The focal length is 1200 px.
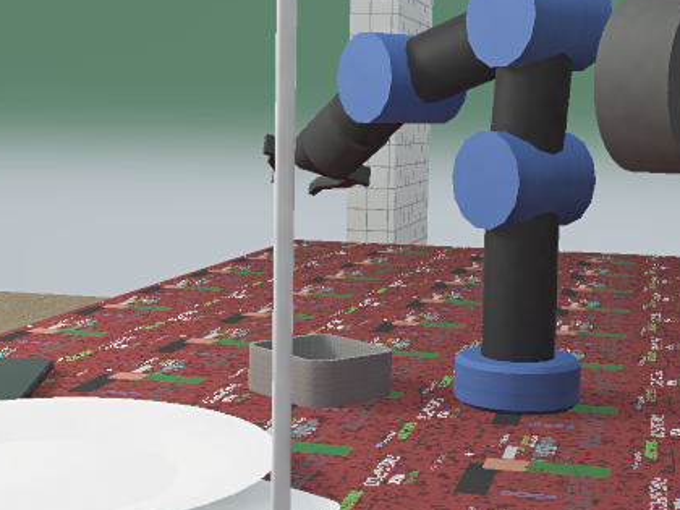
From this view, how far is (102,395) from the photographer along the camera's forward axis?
35.53 inches

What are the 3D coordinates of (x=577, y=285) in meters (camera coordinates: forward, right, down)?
(1.544, 0.305, 0.040)

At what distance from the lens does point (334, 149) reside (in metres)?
1.019

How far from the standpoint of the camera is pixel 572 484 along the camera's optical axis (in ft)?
2.290

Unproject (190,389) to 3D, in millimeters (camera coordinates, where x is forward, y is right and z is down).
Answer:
(928, -115, 103)

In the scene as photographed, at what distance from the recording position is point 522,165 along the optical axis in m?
0.836

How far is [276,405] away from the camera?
0.477m

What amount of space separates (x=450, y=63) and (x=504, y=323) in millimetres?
196

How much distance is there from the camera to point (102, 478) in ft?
2.236

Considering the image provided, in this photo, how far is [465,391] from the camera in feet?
2.886

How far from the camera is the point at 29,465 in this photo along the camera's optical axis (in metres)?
0.705

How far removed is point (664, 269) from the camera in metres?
1.731

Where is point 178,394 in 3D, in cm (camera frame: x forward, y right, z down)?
(91.1, -12.1, 10.5)
